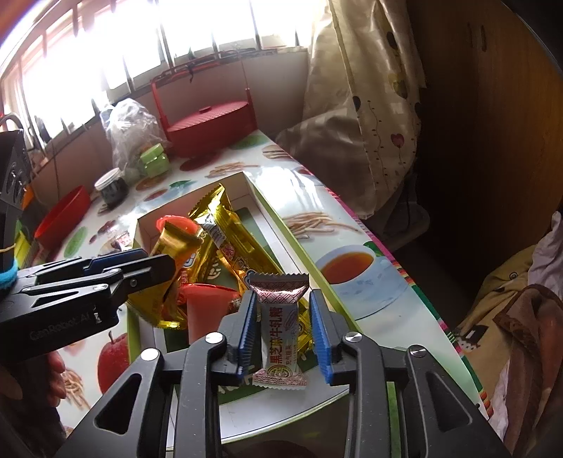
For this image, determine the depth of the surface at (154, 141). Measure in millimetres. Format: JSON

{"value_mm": 415}

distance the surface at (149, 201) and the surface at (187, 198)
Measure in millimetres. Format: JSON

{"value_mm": 149}

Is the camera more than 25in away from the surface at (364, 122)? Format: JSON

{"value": false}

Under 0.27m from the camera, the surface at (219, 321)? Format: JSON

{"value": true}

